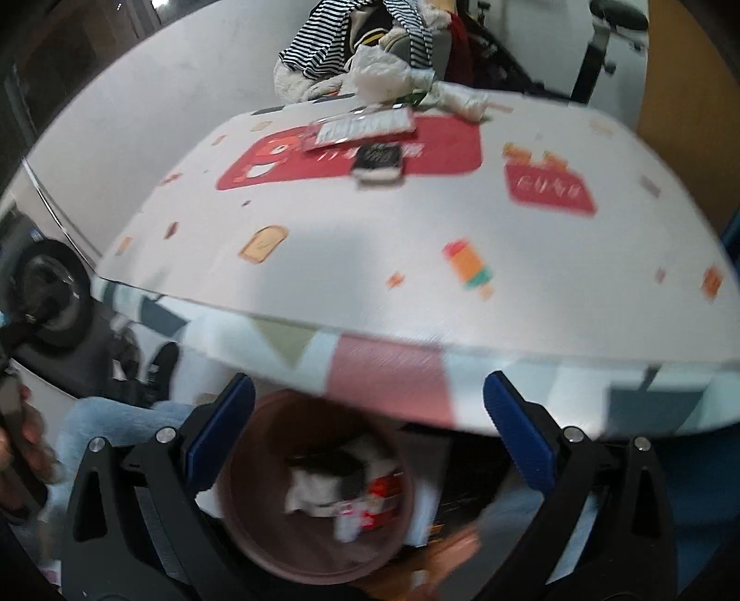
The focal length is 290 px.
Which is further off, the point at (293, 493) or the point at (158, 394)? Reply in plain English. the point at (158, 394)
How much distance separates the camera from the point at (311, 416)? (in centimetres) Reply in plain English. Estimated at 39.9 cm.
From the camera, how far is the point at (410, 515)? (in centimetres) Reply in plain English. That's 22.9 cm.
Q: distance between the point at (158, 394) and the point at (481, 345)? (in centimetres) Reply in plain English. Around 99.0 cm.
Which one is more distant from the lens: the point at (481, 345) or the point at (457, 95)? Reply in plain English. It's the point at (457, 95).
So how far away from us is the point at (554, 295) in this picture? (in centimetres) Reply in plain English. Somewhere near 16.7 cm.
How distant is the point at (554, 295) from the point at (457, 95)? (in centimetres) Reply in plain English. Somewhere around 32.0 cm.
